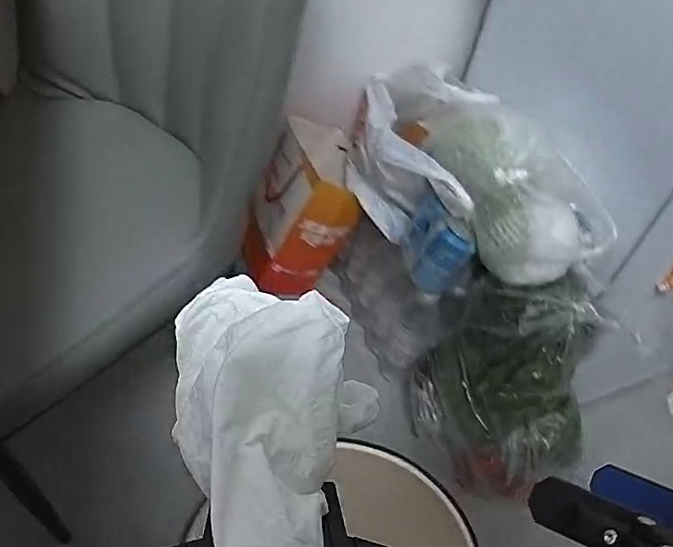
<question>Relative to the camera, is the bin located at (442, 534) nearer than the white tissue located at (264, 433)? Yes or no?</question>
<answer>No.</answer>
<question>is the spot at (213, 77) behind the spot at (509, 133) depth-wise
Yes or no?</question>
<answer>No.</answer>
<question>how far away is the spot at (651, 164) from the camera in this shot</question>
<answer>Roughly 69.0cm.</answer>
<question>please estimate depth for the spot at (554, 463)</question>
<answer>It's about 82.5cm away.</answer>
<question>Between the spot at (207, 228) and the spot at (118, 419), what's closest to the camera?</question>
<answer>Closer: the spot at (207, 228)</answer>
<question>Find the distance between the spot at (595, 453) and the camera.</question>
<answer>Roughly 101.0cm from the viewpoint.</answer>
